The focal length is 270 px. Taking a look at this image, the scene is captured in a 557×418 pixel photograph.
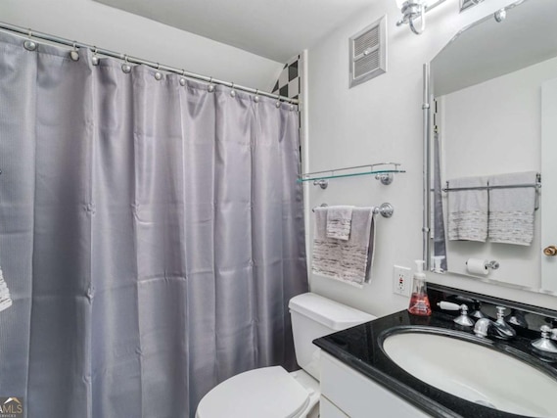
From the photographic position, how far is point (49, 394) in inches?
43.1

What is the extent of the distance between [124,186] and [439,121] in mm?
1380

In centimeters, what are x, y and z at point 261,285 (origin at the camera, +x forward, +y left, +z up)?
(158, 10, -45)

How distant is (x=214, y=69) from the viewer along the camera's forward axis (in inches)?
68.2

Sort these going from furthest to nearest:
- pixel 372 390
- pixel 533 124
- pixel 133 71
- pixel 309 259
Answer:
pixel 309 259, pixel 133 71, pixel 533 124, pixel 372 390

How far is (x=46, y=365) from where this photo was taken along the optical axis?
1.09m

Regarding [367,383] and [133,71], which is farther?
[133,71]

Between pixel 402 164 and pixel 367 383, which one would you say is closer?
pixel 367 383

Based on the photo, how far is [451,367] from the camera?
33.6 inches

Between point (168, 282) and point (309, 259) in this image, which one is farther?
point (309, 259)

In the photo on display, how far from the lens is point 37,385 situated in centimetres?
108

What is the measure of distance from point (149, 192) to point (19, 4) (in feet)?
3.29

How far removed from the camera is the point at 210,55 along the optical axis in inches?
65.7

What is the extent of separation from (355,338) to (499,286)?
1.69ft

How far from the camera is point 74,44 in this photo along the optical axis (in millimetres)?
1133

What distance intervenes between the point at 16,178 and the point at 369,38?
5.41 feet

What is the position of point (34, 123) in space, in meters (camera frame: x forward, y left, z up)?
(1.08, 0.99, 0.34)

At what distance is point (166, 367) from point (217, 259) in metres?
0.56

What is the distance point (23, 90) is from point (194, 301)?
115 centimetres

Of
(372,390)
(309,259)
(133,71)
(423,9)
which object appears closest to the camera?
(372,390)

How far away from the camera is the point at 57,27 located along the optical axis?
1304 millimetres

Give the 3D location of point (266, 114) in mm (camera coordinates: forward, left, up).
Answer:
(1655, 73, 581)

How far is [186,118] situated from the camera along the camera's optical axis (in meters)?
1.40
